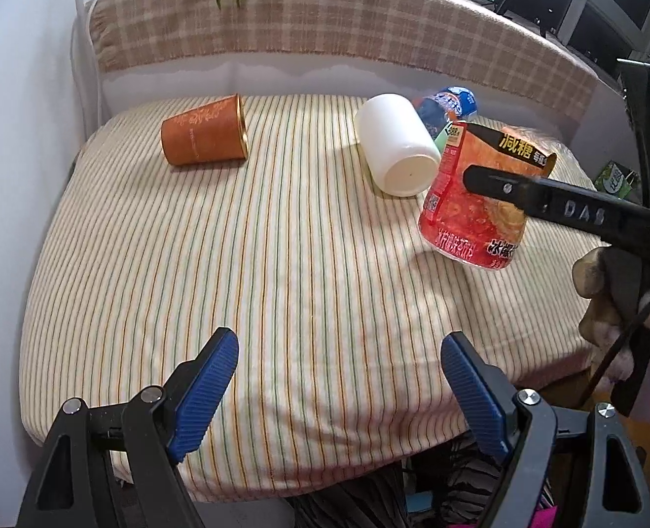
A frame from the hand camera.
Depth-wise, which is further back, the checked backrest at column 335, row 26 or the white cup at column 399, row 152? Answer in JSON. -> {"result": "checked backrest"}
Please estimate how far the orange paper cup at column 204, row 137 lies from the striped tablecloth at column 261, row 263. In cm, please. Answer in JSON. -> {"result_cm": 13.6}
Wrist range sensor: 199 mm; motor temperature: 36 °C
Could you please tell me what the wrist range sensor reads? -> 199 mm
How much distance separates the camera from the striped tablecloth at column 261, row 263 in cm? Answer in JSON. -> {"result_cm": 24.0}
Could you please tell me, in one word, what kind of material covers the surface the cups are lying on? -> Fabric
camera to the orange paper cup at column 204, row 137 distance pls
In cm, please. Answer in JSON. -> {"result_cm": 25.5}
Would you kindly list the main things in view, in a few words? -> Cups, a clear bottle, a labelled container, gripper jaws
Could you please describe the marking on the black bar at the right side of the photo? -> It has the letters "DAPA" printed on it in light lettering.
